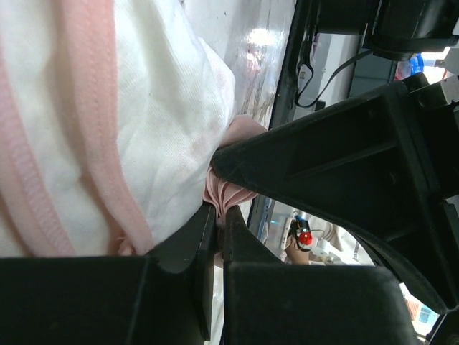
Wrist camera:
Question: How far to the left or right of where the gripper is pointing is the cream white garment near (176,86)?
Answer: left by 1.1 cm

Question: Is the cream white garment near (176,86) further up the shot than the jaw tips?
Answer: yes

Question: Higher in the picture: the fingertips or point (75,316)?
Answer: the fingertips

